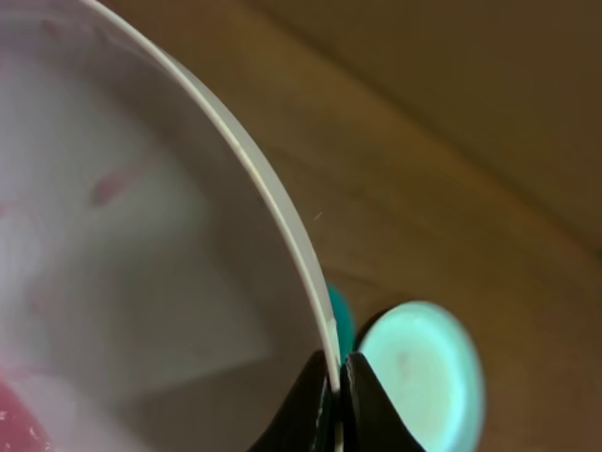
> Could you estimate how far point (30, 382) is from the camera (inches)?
5.9 inches
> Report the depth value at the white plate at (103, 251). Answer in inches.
5.0 inches
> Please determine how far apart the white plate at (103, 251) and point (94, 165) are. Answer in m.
0.026 metres
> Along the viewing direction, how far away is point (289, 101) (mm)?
464 millimetres
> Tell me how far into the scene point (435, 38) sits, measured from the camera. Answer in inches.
17.6 inches
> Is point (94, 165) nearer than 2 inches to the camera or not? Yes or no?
no
